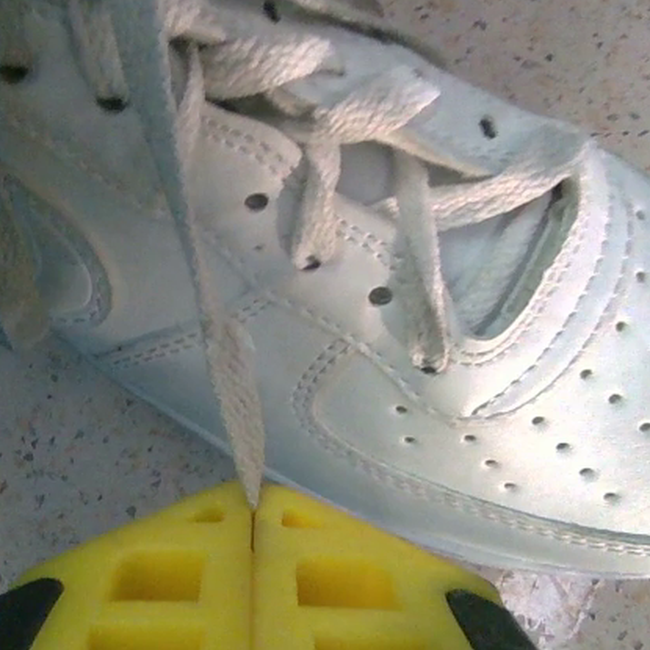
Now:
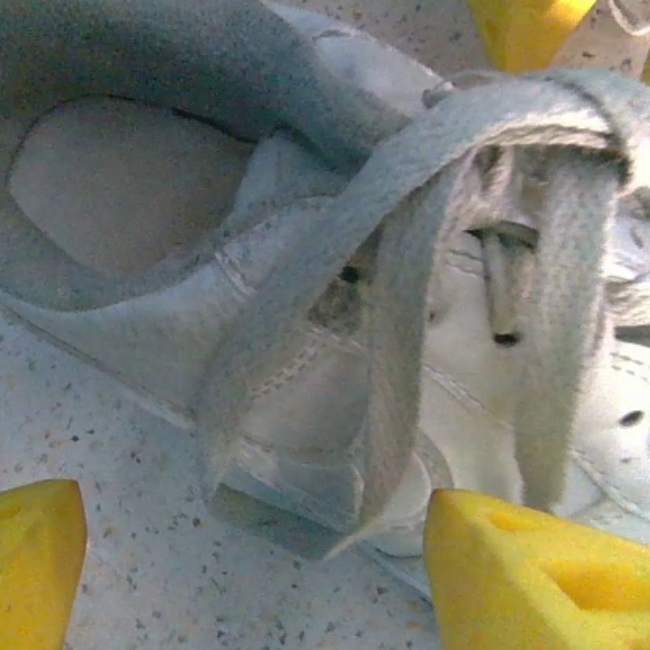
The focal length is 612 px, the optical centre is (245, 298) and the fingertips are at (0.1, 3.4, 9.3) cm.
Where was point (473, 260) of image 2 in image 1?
[53, 6]
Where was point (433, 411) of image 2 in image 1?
[61, 185]
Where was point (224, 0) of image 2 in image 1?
out of view
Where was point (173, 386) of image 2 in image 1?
out of view
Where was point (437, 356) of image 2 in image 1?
[44, 120]
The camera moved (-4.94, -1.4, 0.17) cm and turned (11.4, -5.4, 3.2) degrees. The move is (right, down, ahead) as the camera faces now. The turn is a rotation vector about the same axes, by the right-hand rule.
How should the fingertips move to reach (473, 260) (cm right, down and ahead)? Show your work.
Match in image 1: (53, 6)
Lens distortion: small
With the camera's turn undone = (53, 6) rotated by (-11.4, 5.4, -3.2) degrees = (114, 158)
Disparity in x = 114 − 473 = -359 px
Pixels from centre = 114 − 245 = -131 px
Depth = (focal length × move right − pixels from centre × move ahead) ÷ disparity = (612 × (-4.94) − (-131) × 0.17) ÷ (-359) = (-3023.28 − (-22.27)) ÷ (-359) = -3001.01 ÷ (-359) = 8.4 cm
Right of the camera = (x − centre x) × depth ÷ focal length = (473 − 245) × 8.4 ÷ 612 = 3.1 cm
Down from the camera = (y − centre y) × depth ÷ focal length = (260 − 298) × 8.4 ÷ 612 = -0.5 cm
From the fingertips = (right, down, depth) − fingertips = (3.1, -0.5, 8.4) − (0.1, 3.4, 9.3) = (3.0, -3.9, -0.9) cm
Is that point where the fingertips would close? no
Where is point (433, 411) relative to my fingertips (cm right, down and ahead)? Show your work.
Match in image 1: (61, 185)
Lens distortion: small
With the camera's turn undone = (61, 185) rotated by (-11.4, 5.4, -3.2) degrees = (122, 318)
Disparity in x = 122 − 433 = -311 px
Pixels from centre = 122 − 245 = -123 px
Depth = (focal length × move right − pixels from centre × move ahead) ÷ disparity = (612 × (-4.94) − (-123) × 0.17) ÷ (-311) = (-3023.28 − (-20.91)) ÷ (-311) = -3002.37 ÷ (-311) = 9.7 cm
Right of the camera = (x − centre x) × depth ÷ focal length = (433 − 245) × 9.7 ÷ 612 = 3.0 cm
Down from the camera = (y − centre y) × depth ÷ focal length = (411 − 298) × 9.7 ÷ 612 = 1.8 cm
From the fingertips = (right, down, depth) − fingertips = (3.0, 1.8, 9.7) − (0.1, 3.4, 9.3) = (2.9, -1.6, 0.4) cm
Is that point where the fingertips would close? maybe
